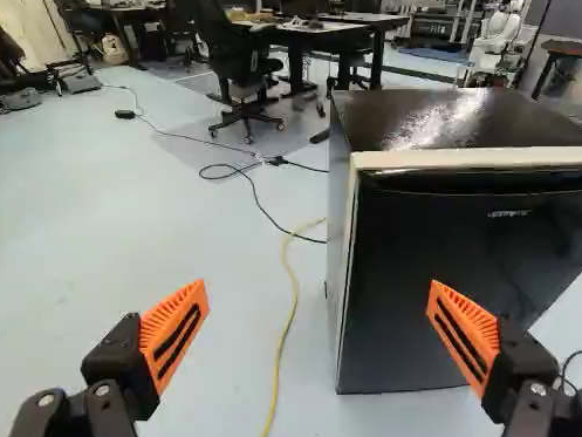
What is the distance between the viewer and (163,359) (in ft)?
0.44

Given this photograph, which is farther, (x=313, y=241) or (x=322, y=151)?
(x=322, y=151)

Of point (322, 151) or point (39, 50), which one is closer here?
point (322, 151)

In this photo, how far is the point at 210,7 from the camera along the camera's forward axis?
1.79 meters

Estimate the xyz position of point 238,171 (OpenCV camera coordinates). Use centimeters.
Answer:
(-36.5, -32.6, 202.8)

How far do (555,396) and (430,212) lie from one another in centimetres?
33.3

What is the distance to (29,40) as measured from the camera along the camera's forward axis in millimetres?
4705

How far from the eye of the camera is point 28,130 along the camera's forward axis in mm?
2927

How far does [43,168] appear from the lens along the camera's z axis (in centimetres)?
224.6

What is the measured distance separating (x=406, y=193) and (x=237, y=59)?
6.360 ft

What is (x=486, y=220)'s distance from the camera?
0.41 meters

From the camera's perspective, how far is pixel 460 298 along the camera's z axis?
0.14m

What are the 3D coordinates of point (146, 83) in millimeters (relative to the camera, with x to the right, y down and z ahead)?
(-1982, -1863, 4134)

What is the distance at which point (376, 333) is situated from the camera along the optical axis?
61.9 centimetres

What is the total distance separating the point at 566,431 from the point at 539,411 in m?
0.02

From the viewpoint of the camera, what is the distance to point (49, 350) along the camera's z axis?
3.448ft

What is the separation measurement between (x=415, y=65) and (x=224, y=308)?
15.737ft

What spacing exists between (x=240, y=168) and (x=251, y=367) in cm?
143.5

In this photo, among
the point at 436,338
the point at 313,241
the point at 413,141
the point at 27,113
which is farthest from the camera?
the point at 27,113

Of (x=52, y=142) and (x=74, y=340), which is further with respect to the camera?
(x=52, y=142)

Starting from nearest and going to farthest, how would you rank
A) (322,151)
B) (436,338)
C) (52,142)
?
(436,338) < (322,151) < (52,142)

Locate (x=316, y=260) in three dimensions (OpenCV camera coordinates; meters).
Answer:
(0.123, 0.200, 1.304)

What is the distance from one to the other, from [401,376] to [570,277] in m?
0.50
